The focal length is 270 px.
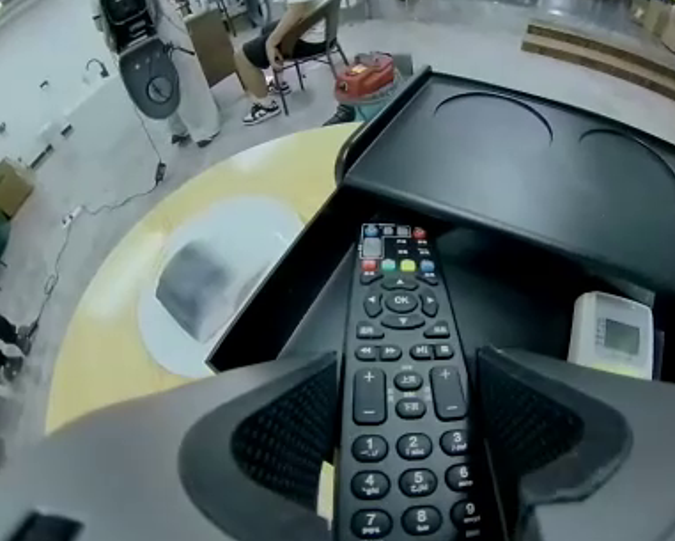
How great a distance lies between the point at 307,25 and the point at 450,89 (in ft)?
4.981

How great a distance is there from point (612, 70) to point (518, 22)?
1213 millimetres

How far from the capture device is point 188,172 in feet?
5.394

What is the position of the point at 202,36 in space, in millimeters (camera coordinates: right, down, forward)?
(-1145, -1689, 1557)

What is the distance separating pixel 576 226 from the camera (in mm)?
95

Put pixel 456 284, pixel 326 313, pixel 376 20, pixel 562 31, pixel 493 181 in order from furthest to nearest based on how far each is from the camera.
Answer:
pixel 376 20 > pixel 562 31 > pixel 326 313 > pixel 456 284 > pixel 493 181

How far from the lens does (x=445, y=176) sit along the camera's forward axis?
0.125 metres

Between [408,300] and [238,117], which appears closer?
[408,300]

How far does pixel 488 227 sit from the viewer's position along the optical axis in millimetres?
109

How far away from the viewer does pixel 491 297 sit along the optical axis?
0.145 metres

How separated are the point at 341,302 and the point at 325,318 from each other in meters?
0.014

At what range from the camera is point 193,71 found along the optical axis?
1422 mm

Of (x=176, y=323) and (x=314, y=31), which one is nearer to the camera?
(x=176, y=323)

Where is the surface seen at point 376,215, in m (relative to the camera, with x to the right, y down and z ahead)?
(0.024, -0.034, 0.165)

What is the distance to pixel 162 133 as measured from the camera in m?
2.055

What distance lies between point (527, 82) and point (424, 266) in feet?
7.631

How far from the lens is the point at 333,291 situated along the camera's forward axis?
18.1 cm

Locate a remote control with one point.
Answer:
(404, 376)
